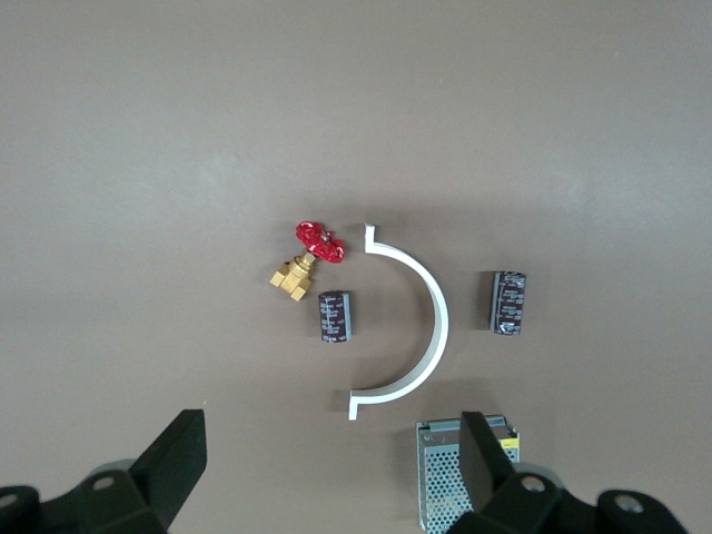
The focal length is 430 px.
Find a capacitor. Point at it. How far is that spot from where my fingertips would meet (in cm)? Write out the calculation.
Where the fingertips would meet: at (332, 434), depth ≈ 16.4 cm
Capacitor: at (335, 306), depth ≈ 41.5 cm
Ahead = object depth - fingertip depth = 41.5 - 16.4 = 25.1 cm
Right of the fingertips ≈ -1.3 cm
Down from the fingertips ≈ -2.9 cm
Distance = √(ahead² + right² + down²) = √(25.1² + (-1.3)² + (-2.9)²) = 25.3 cm
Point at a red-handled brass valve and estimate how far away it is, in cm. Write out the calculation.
Location: (319, 241)
Edge pixels: (287, 290), (327, 231)
Span in the image = √((327 - 287)² + (290 - 231)²) = 71 px
Actual span ≈ 6.9 cm
Depth = focal length × actual span / span in the image = 430 × 6.9 / 71 = 41.8 cm
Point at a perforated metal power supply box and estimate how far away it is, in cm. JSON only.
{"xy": [443, 495], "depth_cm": 44.5}
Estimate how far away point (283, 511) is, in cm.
47.8
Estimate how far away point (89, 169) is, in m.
0.405
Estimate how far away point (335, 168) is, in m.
0.420
